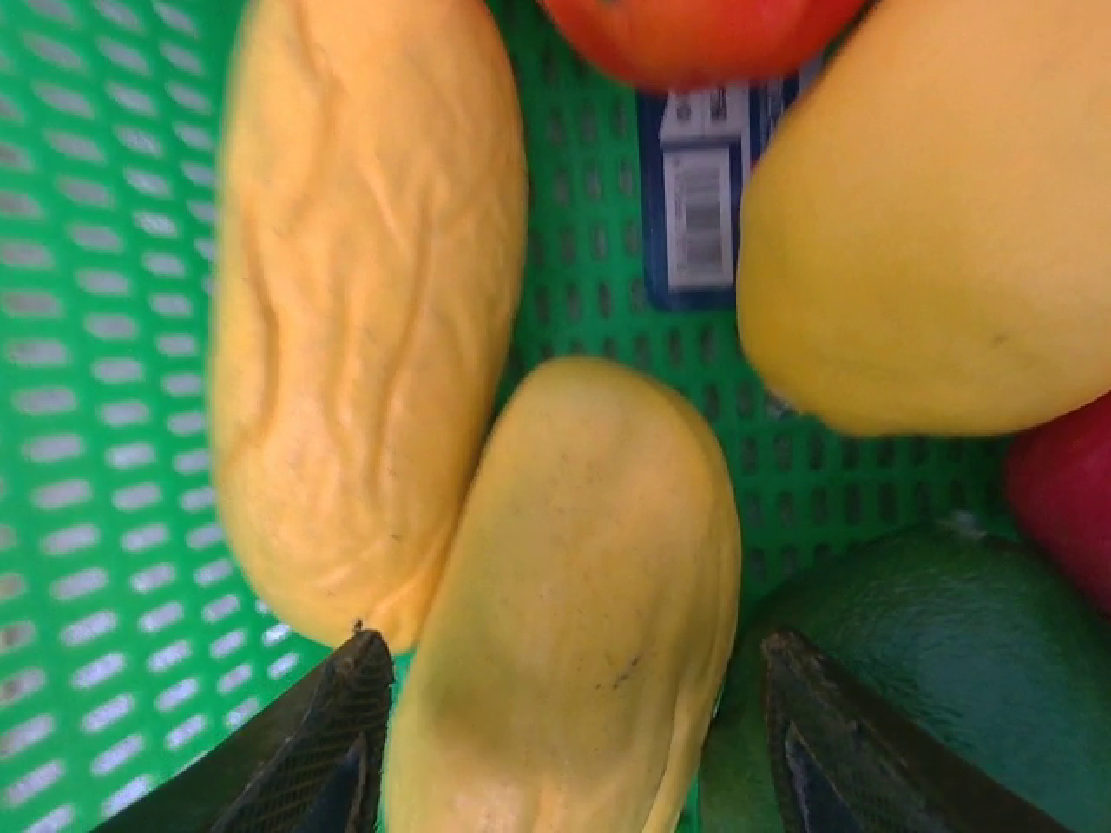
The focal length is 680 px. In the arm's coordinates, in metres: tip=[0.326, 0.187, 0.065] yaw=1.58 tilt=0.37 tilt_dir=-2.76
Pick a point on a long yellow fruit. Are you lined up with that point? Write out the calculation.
Long yellow fruit: pixel (582, 571)
Spot straight below the gripper: (576, 665)
Error right in the picture ≈ 0.001 m
Error up in the picture ≈ 0.013 m
Picture right, in the arm's axes = (cos(yaw), sin(yaw)) = (cos(1.58), sin(1.58)) = (-0.009, 1.000)
Picture up, in the arm's axes = (-sin(yaw), cos(yaw)) = (-1.000, -0.009)
Move = error right × picture right + error up × picture up = 0.001 × (-0.009, 1.000) + 0.013 × (-1.000, -0.009) = (-0.013, 0.001) m
Goal = tip + move = (0.326, 0.187) + (-0.013, 0.001) = (0.313, 0.188) m
Distance to move = √((-0.013)² + 0.001²) = 0.013 m
Lined up (within 0.02 m)? 0.013 < 0.02, so yes
